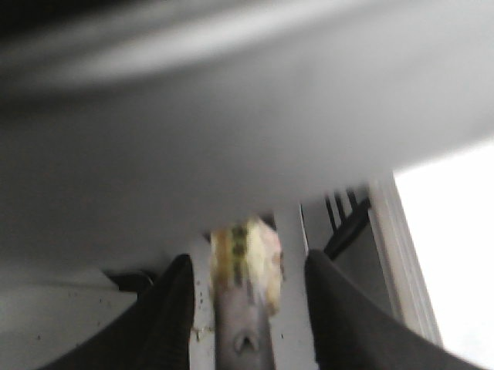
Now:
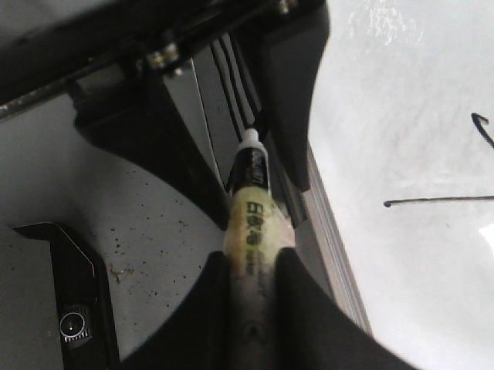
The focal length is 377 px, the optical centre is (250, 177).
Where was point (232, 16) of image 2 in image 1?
moved
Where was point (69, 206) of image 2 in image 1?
[161, 254]
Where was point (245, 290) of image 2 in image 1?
moved
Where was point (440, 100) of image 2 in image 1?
out of view
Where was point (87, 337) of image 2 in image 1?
out of view
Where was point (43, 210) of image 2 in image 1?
[138, 256]
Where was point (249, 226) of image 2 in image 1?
moved
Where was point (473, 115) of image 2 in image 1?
out of view
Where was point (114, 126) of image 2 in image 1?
moved
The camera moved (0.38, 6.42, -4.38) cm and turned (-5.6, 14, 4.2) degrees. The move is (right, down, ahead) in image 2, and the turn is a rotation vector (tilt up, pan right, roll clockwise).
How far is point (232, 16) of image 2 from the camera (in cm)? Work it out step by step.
Match in image 1: it moved, so can't triangulate
Estimated depth: about 9.8 cm
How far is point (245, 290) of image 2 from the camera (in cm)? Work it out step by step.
Match in image 1: it moved, so can't triangulate
Estimated depth: about 10.0 cm
